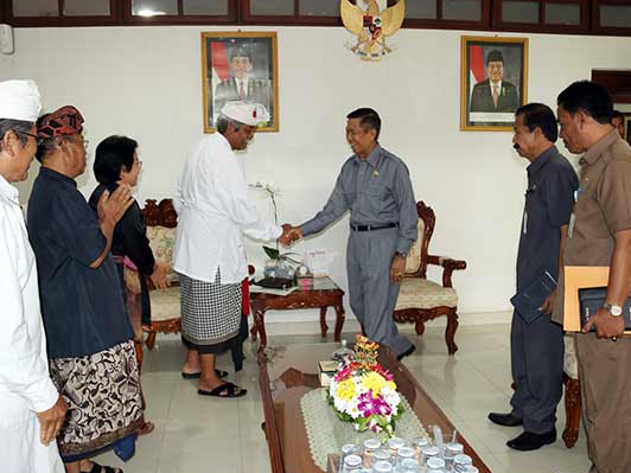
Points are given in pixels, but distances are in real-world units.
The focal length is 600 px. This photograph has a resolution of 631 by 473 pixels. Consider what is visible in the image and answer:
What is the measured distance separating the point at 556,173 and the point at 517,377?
3.53ft

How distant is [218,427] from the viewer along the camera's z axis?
316cm

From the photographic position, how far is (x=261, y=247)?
15.9 feet

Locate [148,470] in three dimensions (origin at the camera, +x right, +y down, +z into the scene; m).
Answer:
(-0.76, 1.07, 2.71)

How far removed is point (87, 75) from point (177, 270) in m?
2.07

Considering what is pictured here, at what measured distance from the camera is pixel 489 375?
393cm

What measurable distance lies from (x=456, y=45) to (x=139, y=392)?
12.5ft

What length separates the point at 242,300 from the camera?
370cm

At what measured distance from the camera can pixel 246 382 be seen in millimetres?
3795

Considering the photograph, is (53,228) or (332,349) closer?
(53,228)

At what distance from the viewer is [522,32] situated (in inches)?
199

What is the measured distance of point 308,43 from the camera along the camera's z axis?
476 cm

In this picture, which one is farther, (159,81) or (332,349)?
(159,81)

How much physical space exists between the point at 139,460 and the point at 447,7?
411cm

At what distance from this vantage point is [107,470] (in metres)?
2.64

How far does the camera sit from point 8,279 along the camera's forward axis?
1.41 meters

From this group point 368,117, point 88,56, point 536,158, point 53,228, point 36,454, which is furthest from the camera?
point 88,56

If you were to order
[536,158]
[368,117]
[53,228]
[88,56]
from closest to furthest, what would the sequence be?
1. [53,228]
2. [536,158]
3. [368,117]
4. [88,56]

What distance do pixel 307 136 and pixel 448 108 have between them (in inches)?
47.3

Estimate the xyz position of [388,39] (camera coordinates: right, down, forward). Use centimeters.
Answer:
(58, -158, 485)

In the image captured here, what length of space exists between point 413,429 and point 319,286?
7.09ft

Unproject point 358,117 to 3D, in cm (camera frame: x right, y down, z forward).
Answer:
(27, -75, 383)
